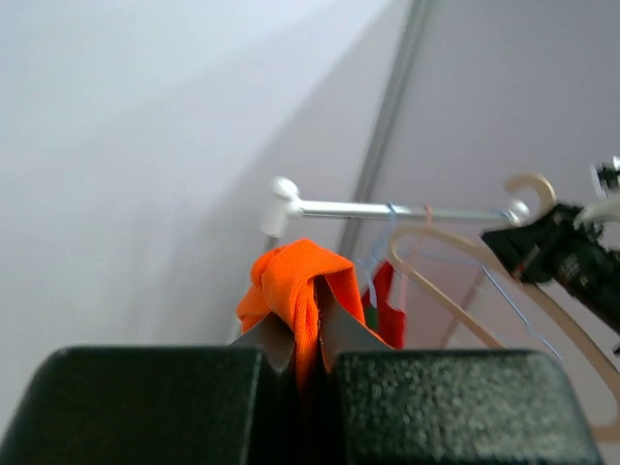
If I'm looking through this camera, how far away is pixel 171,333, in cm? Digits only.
71.8
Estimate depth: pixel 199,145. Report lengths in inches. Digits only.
22.9
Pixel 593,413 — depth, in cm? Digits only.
70.2
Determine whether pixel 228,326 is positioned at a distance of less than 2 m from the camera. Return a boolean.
true
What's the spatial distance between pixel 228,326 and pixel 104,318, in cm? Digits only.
28.6
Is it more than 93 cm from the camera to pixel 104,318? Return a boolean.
false
